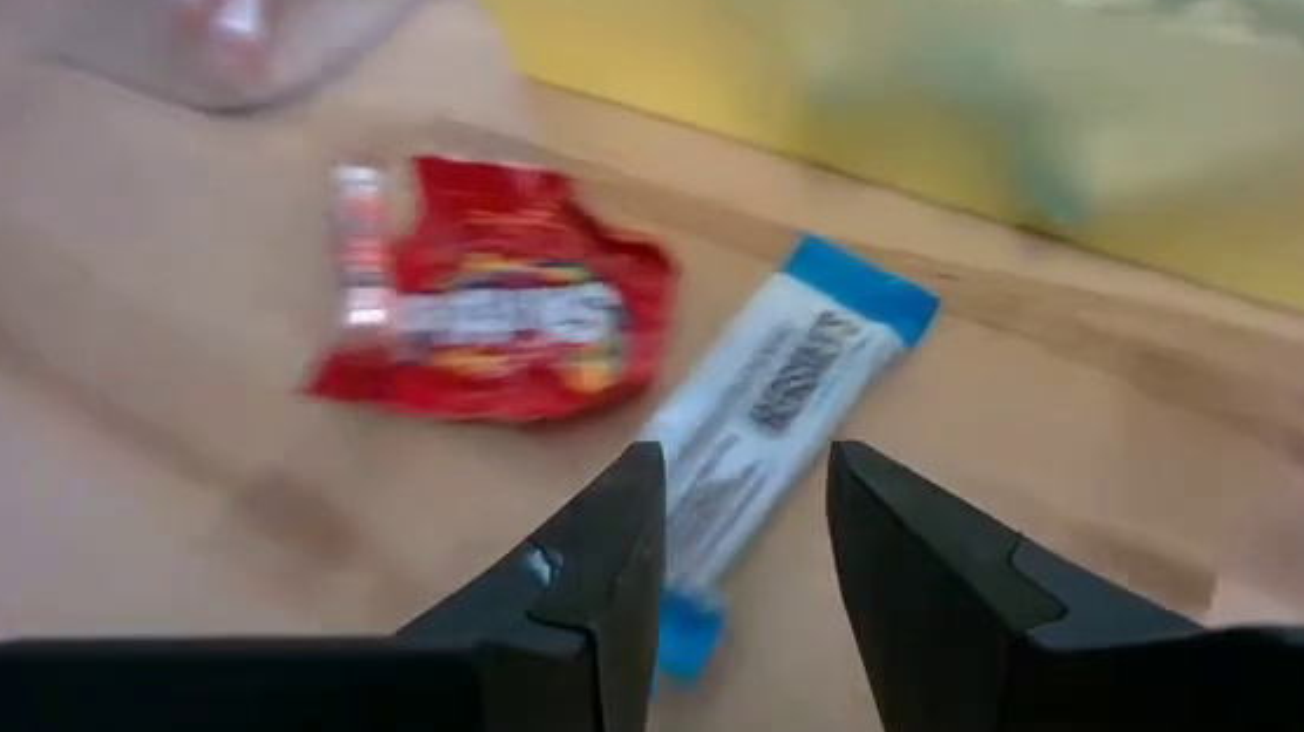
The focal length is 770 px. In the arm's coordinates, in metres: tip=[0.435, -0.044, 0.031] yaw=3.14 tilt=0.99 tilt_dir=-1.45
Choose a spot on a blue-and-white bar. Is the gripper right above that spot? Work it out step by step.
Blue-and-white bar: pixel (756, 416)
Going straight down, the gripper lands at: (788, 569)
Offset right in the picture ≈ -0.004 m
Offset up in the picture ≈ 0.026 m
Picture right, in the arm's axes = (cos(yaw), sin(yaw)) = (cos(3.14), sin(3.14)) = (-1.000, 0.002)
Picture up, in the arm's axes = (-sin(yaw), cos(yaw)) = (-0.002, -1.000)
Move = offset right × picture right + offset up × picture up = -0.004 × (-1.000, 0.002) + 0.026 × (-0.002, -1.000) = (0.004, -0.026) m
Target = tip + move = (0.435, -0.044) + (0.004, -0.026) = (0.439, -0.070) m
Length of the move = √(0.004² + (-0.026)²) = 0.026 m
Lined up (within 0.02 m)? 0.026 ≥ 0.02, so no
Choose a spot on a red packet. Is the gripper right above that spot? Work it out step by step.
Red packet: pixel (491, 301)
Going straight down, the gripper lands at: (788, 569)
Offset right in the picture ≈ -0.063 m
Offset up in the picture ≈ 0.063 m
Picture right, in the arm's axes = (cos(yaw), sin(yaw)) = (cos(3.14), sin(3.14)) = (-1.000, 0.002)
Picture up, in the arm's axes = (-sin(yaw), cos(yaw)) = (-0.002, -1.000)
Move = offset right × picture right + offset up × picture up = -0.063 × (-1.000, 0.002) + 0.063 × (-0.002, -1.000) = (0.063, -0.063) m
Target = tip + move = (0.435, -0.044) + (0.063, -0.063) = (0.498, -0.107) m
Length of the move = √(0.063² + (-0.063)²) = 0.089 m
Lined up (within 0.02 m)? 0.089 ≥ 0.02, so no
